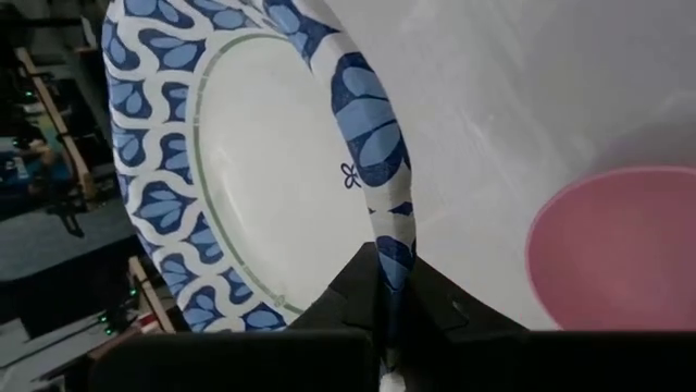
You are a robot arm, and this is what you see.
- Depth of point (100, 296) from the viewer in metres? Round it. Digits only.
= 2.6
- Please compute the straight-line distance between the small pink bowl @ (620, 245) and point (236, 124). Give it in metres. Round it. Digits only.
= 0.3
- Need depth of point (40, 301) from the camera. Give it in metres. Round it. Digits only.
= 2.4
